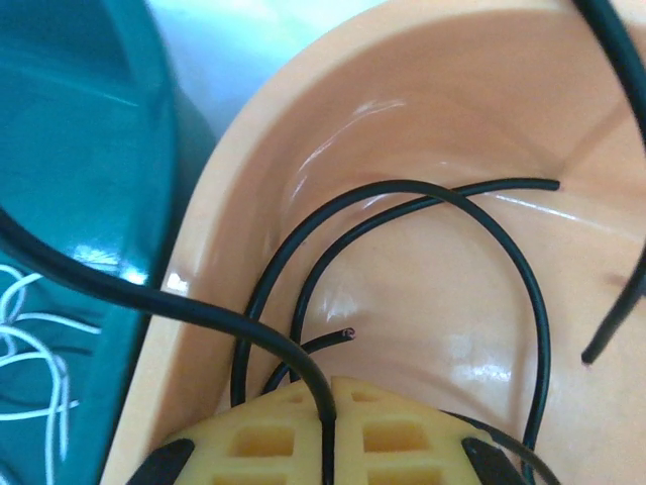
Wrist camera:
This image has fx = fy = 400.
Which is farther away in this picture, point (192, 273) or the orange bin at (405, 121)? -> Of the two, point (192, 273) and the orange bin at (405, 121), the farther is the orange bin at (405, 121).
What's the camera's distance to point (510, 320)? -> The distance between the lens and point (510, 320) is 115mm.
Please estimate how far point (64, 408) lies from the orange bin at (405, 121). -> Point (64, 408) and the orange bin at (405, 121) are 132mm apart.
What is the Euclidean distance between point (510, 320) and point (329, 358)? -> The direct distance between point (510, 320) and point (329, 358) works out to 54mm.
